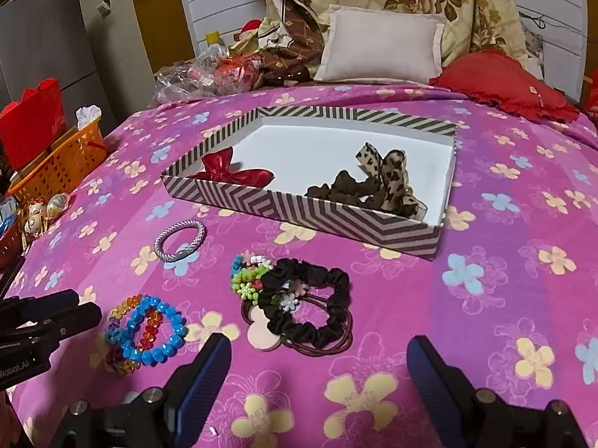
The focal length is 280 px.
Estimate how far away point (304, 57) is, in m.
0.745
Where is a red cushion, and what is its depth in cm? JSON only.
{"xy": [490, 77], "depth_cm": 47.3}
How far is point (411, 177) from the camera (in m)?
0.289
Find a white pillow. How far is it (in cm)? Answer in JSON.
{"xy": [371, 46], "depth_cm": 68.7}
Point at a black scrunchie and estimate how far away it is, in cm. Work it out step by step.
Location: (282, 323)
Endpoints: (260, 293), (347, 312)
Size in the image = √((347 − 260)² + (312 − 293)²) = 89 px
Real size ≈ 5.8 cm
Distance = focal length × real size / size in the image = 280 × 5.8 / 89 = 18.2 cm
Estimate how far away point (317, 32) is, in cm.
75.7
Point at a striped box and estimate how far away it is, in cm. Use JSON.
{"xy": [378, 228], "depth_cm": 21.1}
